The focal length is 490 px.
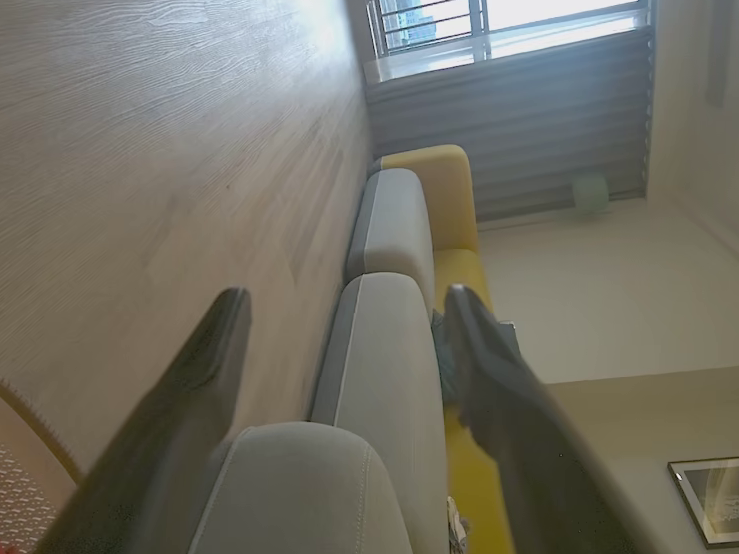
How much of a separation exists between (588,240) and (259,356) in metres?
3.11

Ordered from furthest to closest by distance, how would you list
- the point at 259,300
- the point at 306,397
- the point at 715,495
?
the point at 715,495 → the point at 306,397 → the point at 259,300

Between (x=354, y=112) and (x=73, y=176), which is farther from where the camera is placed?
(x=354, y=112)

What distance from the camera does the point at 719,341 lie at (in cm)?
259.6

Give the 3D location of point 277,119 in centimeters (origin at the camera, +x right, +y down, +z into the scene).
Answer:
(-29.6, -50.3, 153.8)

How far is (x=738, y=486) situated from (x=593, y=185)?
2.22m

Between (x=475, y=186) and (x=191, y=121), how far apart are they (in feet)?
10.71

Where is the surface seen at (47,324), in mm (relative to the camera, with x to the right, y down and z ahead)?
(-394, 58, 595)

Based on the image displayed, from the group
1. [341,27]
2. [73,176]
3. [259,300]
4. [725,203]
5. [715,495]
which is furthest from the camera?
[725,203]

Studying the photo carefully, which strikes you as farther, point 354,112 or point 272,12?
point 354,112

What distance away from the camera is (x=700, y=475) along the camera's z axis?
236.4 centimetres

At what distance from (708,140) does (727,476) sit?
89.72 inches

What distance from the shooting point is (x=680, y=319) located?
2777 millimetres

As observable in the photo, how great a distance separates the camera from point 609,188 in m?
3.91

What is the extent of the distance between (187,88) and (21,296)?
0.60 meters

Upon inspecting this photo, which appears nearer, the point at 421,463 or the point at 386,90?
the point at 421,463

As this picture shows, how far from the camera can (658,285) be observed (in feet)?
10.05

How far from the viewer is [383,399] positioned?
1.41 meters

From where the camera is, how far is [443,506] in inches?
57.32

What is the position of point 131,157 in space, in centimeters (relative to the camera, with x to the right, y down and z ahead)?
(-39.3, -19.7, 79.1)

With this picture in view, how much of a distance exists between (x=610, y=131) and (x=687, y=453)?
92.17 inches

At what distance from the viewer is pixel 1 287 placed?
0.54 metres

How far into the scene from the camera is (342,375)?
151.2 centimetres
